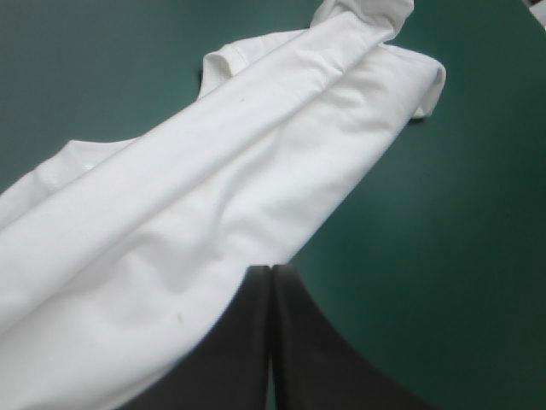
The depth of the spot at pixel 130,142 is 28.5 centimeters.
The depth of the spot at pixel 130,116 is 29.4 centimeters.
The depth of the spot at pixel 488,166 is 42.7 centimeters.
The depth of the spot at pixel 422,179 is 38.4 centimeters.
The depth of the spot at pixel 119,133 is 28.6 centimeters.
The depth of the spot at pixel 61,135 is 27.1 centimeters.
